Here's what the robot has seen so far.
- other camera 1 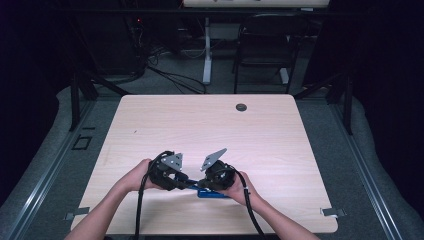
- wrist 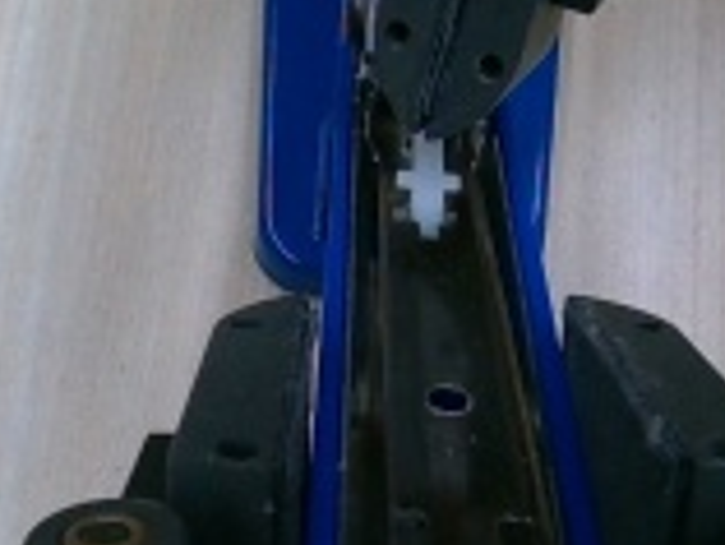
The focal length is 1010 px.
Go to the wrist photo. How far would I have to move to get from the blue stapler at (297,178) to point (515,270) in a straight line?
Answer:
Best guess: 0.077 m.
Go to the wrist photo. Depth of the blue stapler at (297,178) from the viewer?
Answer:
Roughly 0.172 m.
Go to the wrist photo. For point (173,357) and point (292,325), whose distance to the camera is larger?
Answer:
Point (173,357) sits farther back.
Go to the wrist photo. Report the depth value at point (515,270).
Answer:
I'd say 0.101 m.
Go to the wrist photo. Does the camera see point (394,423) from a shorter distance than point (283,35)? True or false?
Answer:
True.
